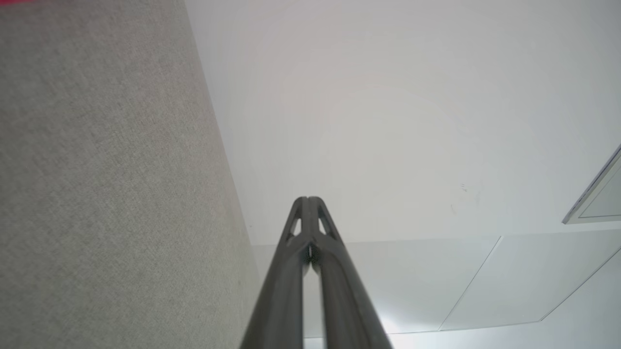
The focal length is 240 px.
pixel (74, 145) distance from viewpoint (centimetres): 14.5
less depth (pixel (123, 261) vs pixel (50, 260)): pixel (50, 260)
pixel (208, 175) depth (from camera) (centimetres): 33.5
